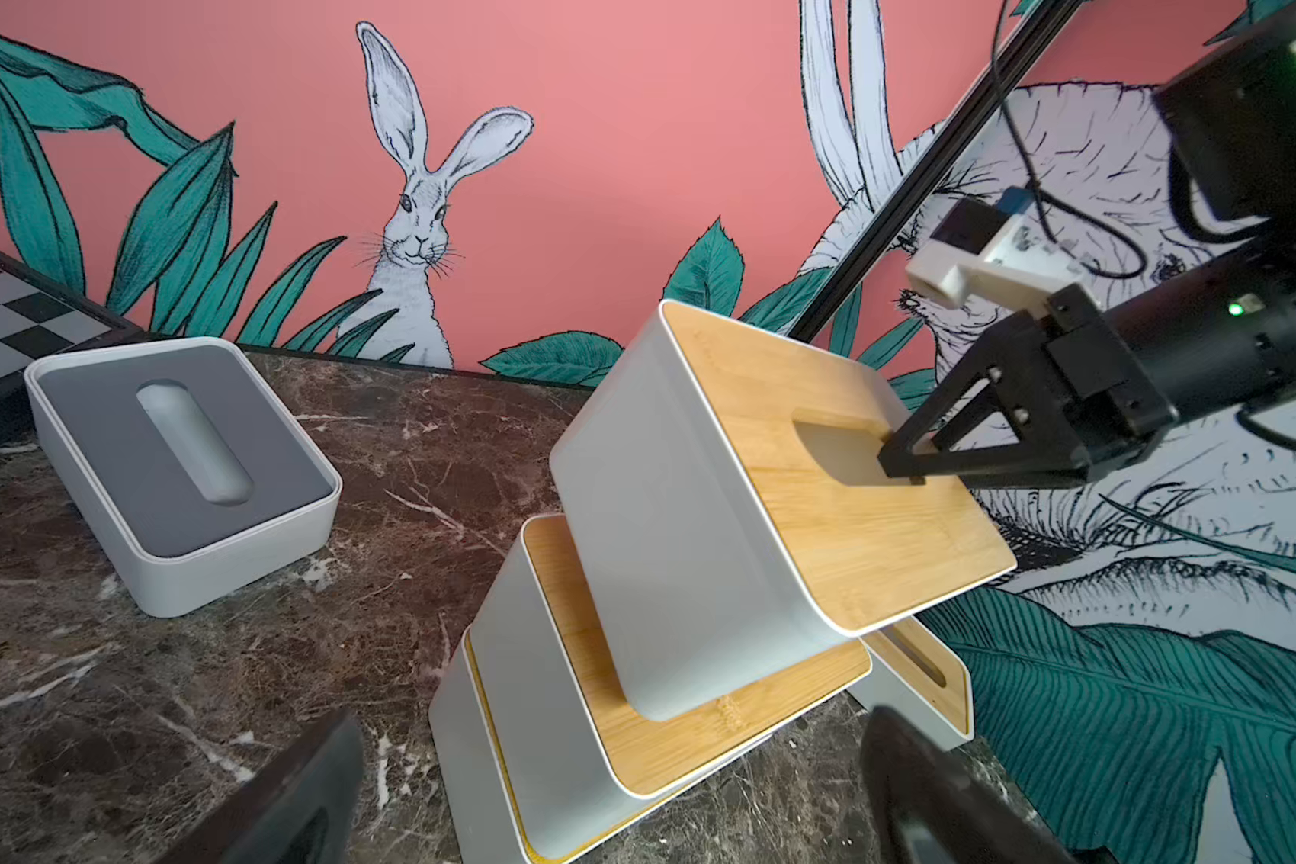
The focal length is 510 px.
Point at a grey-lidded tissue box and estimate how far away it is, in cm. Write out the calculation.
Pixel: (203, 487)
Opposite edges: (121, 347), (259, 576)
Apparent size = √((259 − 121)² + (576 − 347)²) = 267 px
True size ≈ 18.8 cm
Distance from the camera = focal length × true size / apparent size = 510 × 18.8 / 267 = 35.9 cm
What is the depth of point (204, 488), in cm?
34.2
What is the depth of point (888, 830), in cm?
8.7
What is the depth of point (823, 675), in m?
0.29
